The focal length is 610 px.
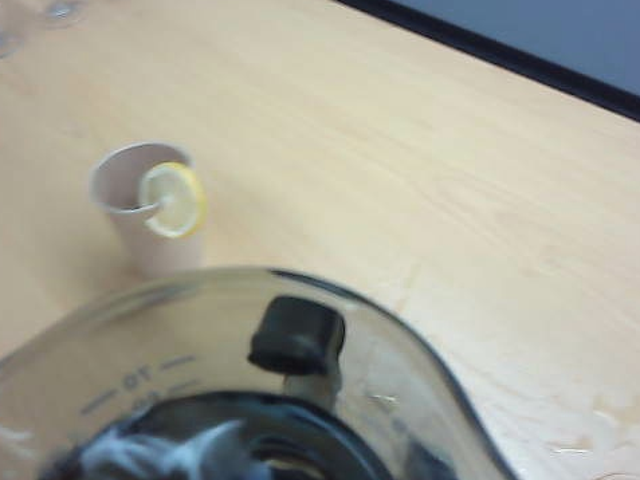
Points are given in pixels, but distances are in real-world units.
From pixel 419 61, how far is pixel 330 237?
0.949 feet

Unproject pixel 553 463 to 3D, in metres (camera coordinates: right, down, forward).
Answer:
(0.140, 0.134, 0.374)

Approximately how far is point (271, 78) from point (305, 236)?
0.824 ft

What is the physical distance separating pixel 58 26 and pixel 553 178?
65.1cm

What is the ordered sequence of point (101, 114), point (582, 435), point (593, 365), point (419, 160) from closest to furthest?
point (582, 435), point (593, 365), point (419, 160), point (101, 114)

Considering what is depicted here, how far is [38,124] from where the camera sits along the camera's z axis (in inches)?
25.48

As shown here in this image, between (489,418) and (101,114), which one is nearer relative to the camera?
(489,418)

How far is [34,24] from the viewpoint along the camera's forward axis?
806 millimetres

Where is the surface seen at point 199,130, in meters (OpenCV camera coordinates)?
(-0.124, -0.113, 0.623)

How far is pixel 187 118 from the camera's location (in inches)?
25.17

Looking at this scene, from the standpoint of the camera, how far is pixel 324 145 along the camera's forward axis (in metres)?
0.60

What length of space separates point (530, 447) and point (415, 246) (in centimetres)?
17.7

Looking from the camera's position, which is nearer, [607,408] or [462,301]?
[607,408]

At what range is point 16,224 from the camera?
543 mm

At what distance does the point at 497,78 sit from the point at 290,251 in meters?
0.32

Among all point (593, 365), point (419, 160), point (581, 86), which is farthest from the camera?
point (581, 86)

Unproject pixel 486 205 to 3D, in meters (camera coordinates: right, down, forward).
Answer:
(0.143, -0.030, 0.527)

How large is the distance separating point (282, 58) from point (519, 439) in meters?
0.50

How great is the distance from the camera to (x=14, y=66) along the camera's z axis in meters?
0.73

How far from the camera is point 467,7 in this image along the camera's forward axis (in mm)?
1954

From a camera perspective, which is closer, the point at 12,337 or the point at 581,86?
the point at 12,337

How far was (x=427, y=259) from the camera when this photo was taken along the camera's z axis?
1.603 ft

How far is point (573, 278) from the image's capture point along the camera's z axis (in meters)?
0.47
